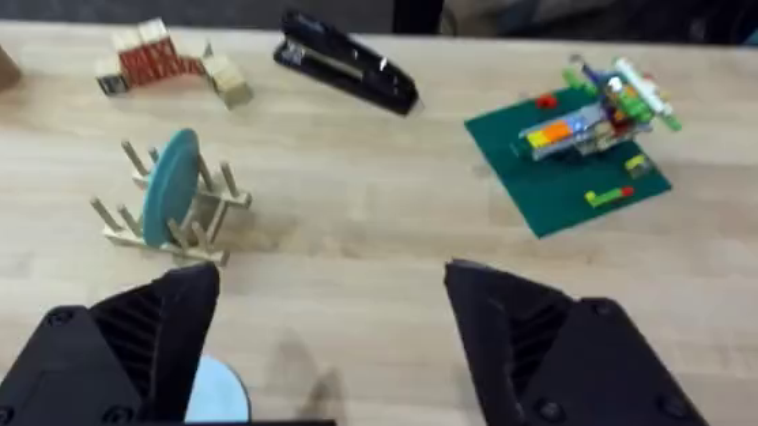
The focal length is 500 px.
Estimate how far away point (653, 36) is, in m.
1.42
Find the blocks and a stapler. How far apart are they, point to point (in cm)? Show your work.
Blocks: pixel (166, 61), depth ~ 58.5 cm
Stapler: pixel (349, 61), depth ~ 56.2 cm
Difference in the image plane ~ 21.4 cm
Depth difference = 58.5 - 56.2 = 2.3 cm
Straight-line distance = sqrt(difference in the image plane**2 + depth difference**2) = sqrt(21.4**2 + 2.3**2) = 21.5 cm
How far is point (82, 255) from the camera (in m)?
0.50
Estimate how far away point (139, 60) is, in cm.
56.9
